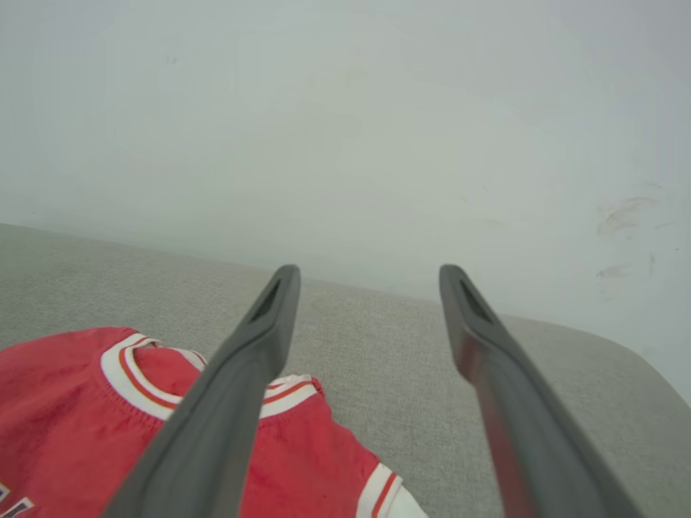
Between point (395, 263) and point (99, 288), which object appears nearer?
point (99, 288)

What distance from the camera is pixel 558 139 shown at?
1.566 ft

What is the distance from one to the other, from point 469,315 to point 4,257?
22.74 inches

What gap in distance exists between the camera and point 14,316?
0.34 m

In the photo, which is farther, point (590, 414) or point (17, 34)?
point (17, 34)

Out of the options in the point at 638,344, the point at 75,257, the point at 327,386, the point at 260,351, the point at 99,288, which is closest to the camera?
the point at 260,351

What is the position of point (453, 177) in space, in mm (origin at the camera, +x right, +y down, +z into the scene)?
(169, -128, 534)

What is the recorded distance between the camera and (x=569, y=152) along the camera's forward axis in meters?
0.48

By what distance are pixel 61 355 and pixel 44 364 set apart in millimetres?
12

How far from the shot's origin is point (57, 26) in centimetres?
58.6

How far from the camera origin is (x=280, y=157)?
0.59m

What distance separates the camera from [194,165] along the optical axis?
630 millimetres

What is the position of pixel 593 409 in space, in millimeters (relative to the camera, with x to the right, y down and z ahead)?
(228, 138, 303)

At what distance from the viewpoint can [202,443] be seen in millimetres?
62

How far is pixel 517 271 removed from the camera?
569mm

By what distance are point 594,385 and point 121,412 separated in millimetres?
403

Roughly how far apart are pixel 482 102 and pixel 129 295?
51.3 centimetres

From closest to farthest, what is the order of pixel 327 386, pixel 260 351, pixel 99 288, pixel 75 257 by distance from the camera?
1. pixel 260 351
2. pixel 327 386
3. pixel 99 288
4. pixel 75 257

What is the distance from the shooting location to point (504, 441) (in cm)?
6.3

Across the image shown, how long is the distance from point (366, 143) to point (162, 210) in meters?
0.42

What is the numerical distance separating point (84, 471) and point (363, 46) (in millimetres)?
543

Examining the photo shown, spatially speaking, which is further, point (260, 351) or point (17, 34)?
point (17, 34)

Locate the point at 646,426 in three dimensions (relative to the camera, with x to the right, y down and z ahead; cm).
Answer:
(27.2, 15.2, 29.1)
